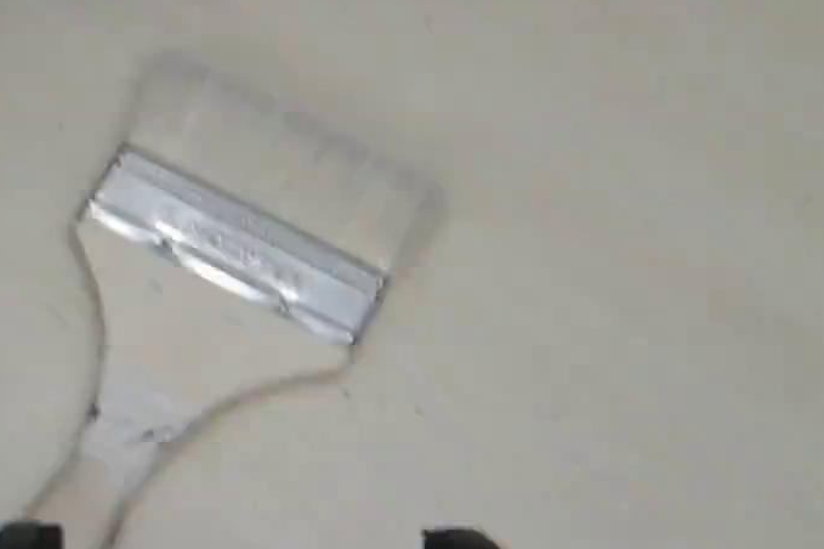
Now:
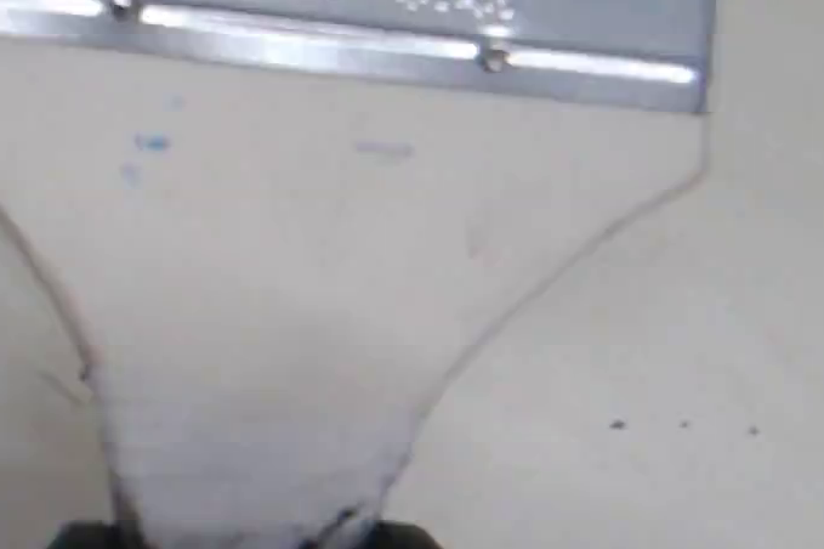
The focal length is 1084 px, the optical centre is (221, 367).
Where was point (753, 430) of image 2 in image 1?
[416, 409]
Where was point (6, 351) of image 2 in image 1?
[35, 287]
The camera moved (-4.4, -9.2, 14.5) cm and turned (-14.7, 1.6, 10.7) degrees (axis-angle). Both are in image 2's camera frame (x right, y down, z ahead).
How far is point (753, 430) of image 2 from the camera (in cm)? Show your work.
Match in image 1: (416, 409)
Lens distortion: small
With the camera's turn undone = (416, 409) rotated by (14.7, -1.6, -10.7) degrees = (368, 94)
Disparity in x = 368 - 753 = -385 px
Pixels from centre = 368 - 221 = 147 px
Depth = (focal length × move right - pixels from centre × move ahead) / disparity = (1084 × (-4.4) - 147 × 14.5) / (-385) = (-4769.6 - 2131.5) / (-385) = -6901.1 / (-385) = 17.9 cm
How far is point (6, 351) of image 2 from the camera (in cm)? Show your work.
Match in image 1: (35, 287)
Lens distortion: small
With the camera's turn undone = (35, 287) rotated by (14.7, -1.6, -10.7) degrees = (-46, 38)
Disparity in y = 38 - 351 = -313 px
Pixels from centre = 38 - 367 = -329 px
Depth = (focal length × move down - pixels from centre × move ahead) / disparity = (1084 × (-9.2) - (-329) × 14.5) / (-313) = (-9972.8 - (-4770.5)) / (-313) = -5202.3 / (-313) = 16.6 cm
